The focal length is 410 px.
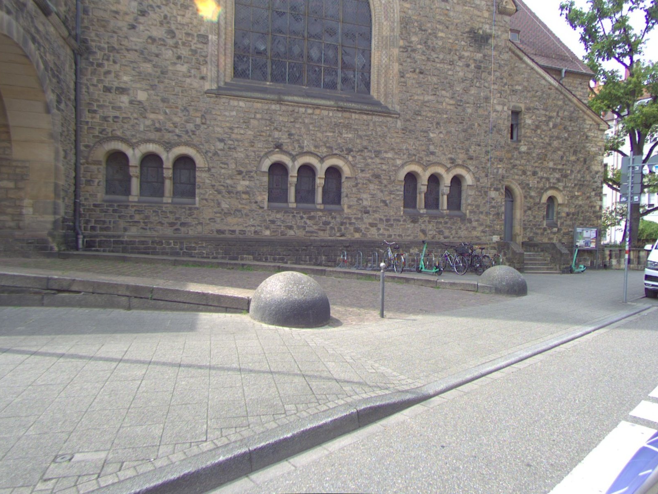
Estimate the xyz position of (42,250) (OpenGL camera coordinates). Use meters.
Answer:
(-7.76, -0.08, -11.06)

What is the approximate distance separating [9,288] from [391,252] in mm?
11114

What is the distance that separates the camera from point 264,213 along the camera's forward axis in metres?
14.4

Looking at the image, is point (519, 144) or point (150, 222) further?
point (519, 144)

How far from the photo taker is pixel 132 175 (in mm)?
13383

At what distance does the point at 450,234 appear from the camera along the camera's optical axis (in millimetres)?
16487

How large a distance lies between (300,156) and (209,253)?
459cm

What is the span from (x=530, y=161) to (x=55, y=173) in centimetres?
1841

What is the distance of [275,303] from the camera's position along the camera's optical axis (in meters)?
6.02

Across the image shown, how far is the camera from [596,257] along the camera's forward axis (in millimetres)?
19736

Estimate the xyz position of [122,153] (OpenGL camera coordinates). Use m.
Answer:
(-6.84, 2.97, -13.50)

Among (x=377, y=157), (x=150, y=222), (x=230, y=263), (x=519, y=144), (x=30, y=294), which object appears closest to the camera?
(x=30, y=294)

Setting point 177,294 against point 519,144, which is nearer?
point 177,294

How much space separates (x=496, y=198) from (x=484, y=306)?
9531 millimetres

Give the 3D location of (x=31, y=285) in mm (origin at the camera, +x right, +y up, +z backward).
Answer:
(-4674, -581, -6414)

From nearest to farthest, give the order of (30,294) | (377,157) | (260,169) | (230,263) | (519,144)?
1. (30,294)
2. (230,263)
3. (260,169)
4. (377,157)
5. (519,144)

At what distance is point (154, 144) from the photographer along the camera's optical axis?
13.4 metres

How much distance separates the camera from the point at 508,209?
18.8 metres

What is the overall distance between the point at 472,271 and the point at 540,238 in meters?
5.89

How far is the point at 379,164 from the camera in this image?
15.6 m

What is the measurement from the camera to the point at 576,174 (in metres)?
19.3

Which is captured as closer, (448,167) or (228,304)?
(228,304)

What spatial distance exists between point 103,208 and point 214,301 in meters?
8.63
